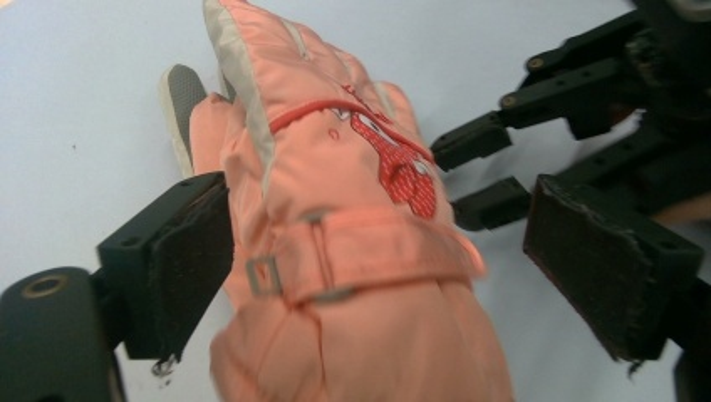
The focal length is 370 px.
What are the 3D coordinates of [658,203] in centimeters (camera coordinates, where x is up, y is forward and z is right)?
(-0.1, 12.7, 10.6)

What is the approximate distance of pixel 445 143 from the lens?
198mm

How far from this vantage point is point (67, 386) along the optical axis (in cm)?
4.7

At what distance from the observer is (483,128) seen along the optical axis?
0.186 metres

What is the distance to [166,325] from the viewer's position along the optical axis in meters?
0.072

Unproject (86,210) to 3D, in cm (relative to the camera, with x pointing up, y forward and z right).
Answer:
(-0.5, 20.7, -15.4)

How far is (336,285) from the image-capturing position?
0.085 meters

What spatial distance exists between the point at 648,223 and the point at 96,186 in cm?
25.4

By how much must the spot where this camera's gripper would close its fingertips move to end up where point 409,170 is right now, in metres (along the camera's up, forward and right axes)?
(0.019, 0.019, 0.010)

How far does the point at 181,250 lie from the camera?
0.253 feet

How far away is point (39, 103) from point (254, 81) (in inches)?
8.06

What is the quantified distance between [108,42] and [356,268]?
27.5cm

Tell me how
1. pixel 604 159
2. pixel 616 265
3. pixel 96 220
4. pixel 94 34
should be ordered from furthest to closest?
pixel 94 34, pixel 96 220, pixel 604 159, pixel 616 265

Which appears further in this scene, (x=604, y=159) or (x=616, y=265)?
(x=604, y=159)

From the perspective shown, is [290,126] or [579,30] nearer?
[290,126]

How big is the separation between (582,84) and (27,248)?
0.292m

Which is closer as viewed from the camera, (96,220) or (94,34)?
(96,220)

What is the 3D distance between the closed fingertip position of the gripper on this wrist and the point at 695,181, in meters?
0.107

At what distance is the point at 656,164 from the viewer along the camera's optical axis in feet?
0.427

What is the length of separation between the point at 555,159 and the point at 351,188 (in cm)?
20.0

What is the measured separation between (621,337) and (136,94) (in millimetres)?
277

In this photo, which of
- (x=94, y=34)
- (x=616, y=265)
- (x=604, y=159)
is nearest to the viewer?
(x=616, y=265)

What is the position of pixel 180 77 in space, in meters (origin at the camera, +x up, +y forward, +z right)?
(0.075, 0.219, -0.106)

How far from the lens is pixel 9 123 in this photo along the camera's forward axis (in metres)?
0.225

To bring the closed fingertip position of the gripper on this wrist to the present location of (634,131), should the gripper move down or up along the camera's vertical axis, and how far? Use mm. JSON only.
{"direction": "up", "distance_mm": 34}

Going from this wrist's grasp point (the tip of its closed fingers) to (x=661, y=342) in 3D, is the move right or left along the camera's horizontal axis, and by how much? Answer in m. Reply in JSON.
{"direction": "right", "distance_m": 0.049}

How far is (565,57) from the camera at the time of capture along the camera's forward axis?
0.172 m
